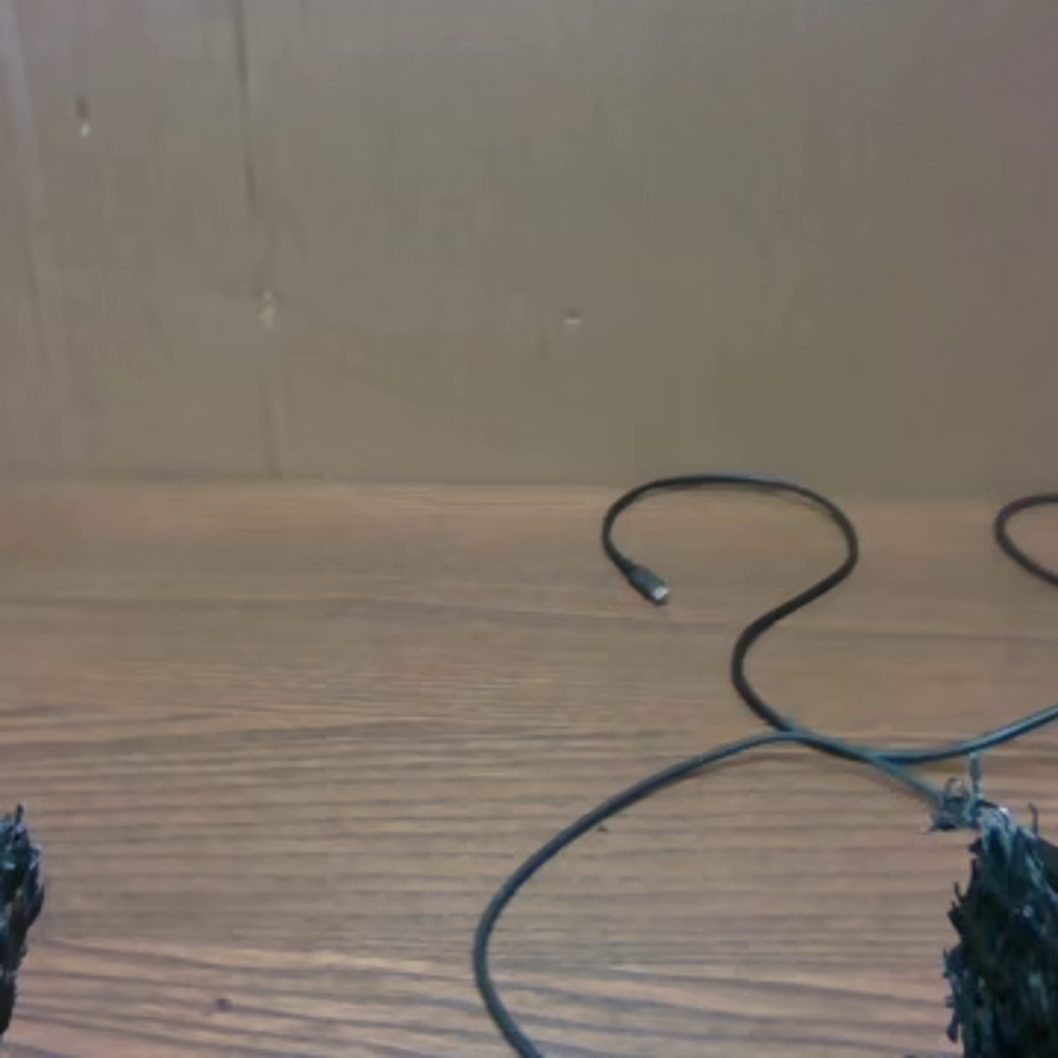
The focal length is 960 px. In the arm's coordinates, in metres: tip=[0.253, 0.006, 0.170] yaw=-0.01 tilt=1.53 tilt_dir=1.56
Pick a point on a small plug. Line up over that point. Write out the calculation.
Small plug: at (648, 583)
Where the gripper would land: below the image
Error right in the image: about 0.074 m
Error up in the image: about 0.376 m
Image right, in the arm's axes = (cos(yaw), sin(yaw)) = (cos(-0.01), sin(-0.01)) = (1.000, -0.010)
Image up, in the arm's axes = (-sin(yaw), cos(yaw)) = (0.010, 1.000)
Move = error right * image right + error up * image up = 0.074 * (1.000, -0.010) + 0.376 * (0.010, 1.000) = (0.078, 0.375) m
Goal = tip + move = (0.253, 0.006) + (0.078, 0.375) = (0.331, 0.381) m
Distance to move = sqrt(0.078^2 + 0.375^2) = 0.383 m
Lined up before the move (within 0.02 m)? 0.383 >= 0.02, so no
